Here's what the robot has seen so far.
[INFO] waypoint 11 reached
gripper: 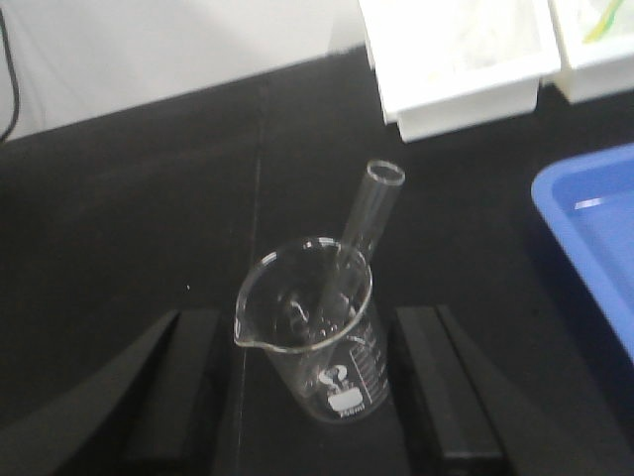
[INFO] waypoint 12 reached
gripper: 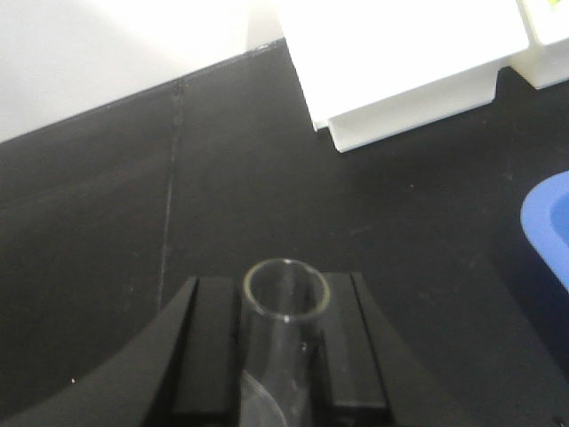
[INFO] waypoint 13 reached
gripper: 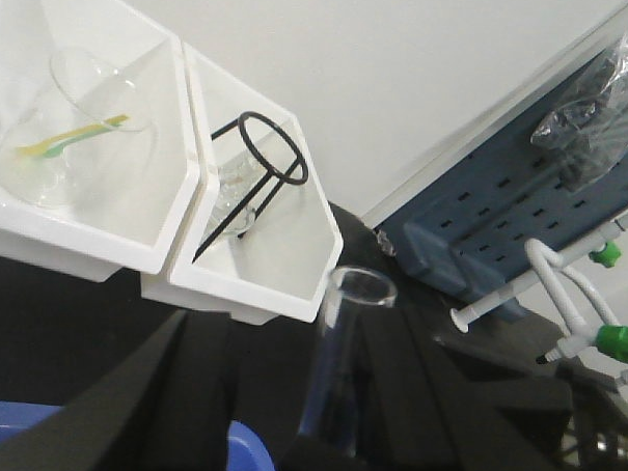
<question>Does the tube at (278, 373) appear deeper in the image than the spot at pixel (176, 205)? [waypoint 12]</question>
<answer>no</answer>
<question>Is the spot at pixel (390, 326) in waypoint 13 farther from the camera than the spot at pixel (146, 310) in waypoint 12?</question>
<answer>no</answer>
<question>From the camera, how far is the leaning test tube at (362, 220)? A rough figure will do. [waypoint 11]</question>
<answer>24 cm</answer>
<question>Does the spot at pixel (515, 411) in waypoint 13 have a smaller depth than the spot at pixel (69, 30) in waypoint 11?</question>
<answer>yes</answer>
